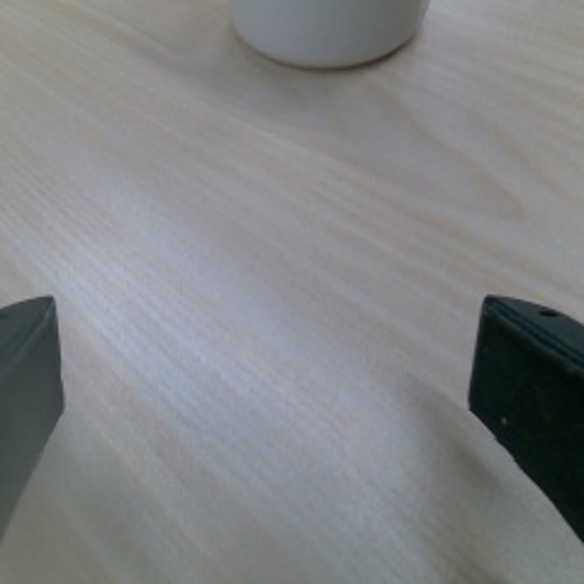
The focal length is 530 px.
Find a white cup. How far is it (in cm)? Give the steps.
Pixel: (310, 32)
Endpoints: (239, 34), (412, 34)
Span in the image = 412 - 239 = 173 px
Real span ≈ 5.7 cm
Distance from the camera = focal length · real span / span in the image = 530 · 5.7 / 173 = 17.5 cm
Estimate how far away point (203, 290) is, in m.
0.14
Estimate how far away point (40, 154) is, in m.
0.17
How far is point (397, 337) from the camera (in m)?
0.13
